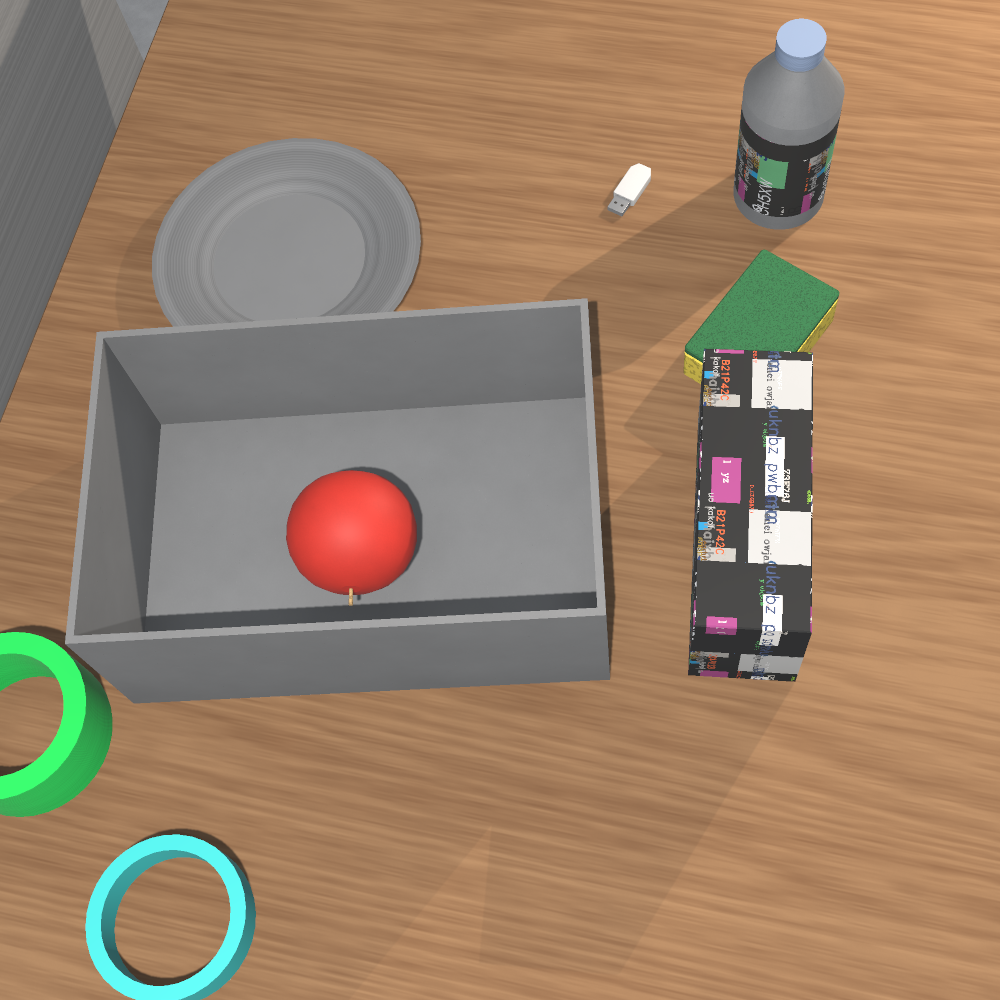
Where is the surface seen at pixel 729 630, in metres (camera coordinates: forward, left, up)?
(0.802, -0.127, -0.072)

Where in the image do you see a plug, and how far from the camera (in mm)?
(630, 188), 1027 mm

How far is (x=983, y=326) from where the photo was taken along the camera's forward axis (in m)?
0.966

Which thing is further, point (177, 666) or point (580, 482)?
point (580, 482)

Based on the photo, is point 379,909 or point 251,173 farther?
point 251,173

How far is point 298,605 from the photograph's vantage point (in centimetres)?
92.4

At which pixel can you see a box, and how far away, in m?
[753,516], 0.824 m

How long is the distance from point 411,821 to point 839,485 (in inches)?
13.54

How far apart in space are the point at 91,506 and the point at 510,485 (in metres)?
0.266

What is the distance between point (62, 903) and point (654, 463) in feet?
1.499

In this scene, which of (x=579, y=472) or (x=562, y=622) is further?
(x=579, y=472)

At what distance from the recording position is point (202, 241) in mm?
1039

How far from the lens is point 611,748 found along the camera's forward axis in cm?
87.2

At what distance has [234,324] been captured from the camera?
0.876 m

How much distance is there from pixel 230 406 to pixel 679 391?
0.300m

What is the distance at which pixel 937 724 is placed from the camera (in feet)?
2.825

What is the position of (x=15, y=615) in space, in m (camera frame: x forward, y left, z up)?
(0.942, 0.316, -0.075)

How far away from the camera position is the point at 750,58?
42.25 inches

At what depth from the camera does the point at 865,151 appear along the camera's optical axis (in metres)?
1.031
